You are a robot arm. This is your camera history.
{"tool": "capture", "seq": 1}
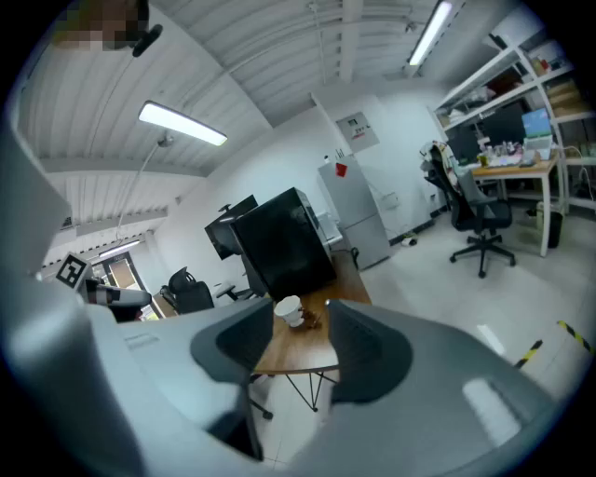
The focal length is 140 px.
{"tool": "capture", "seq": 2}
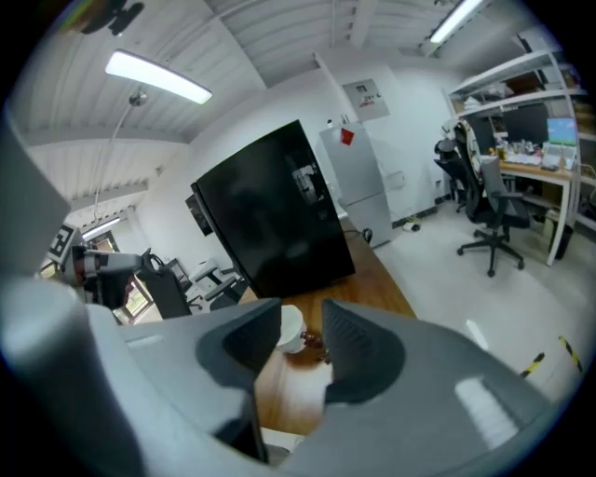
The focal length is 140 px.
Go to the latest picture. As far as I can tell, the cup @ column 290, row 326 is 0.3 meters from the camera.
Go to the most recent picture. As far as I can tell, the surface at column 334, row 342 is 0.1 meters from the camera.
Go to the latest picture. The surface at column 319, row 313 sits 0.4 meters from the camera.
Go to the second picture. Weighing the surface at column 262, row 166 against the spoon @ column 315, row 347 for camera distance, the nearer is the spoon @ column 315, row 347.
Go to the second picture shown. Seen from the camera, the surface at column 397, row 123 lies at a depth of 1.3 meters.
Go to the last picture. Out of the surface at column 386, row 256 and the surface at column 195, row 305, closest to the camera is the surface at column 386, row 256.
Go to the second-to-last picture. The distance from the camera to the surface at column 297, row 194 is 0.6 meters.
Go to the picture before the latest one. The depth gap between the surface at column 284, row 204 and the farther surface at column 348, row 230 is 1.2 meters.
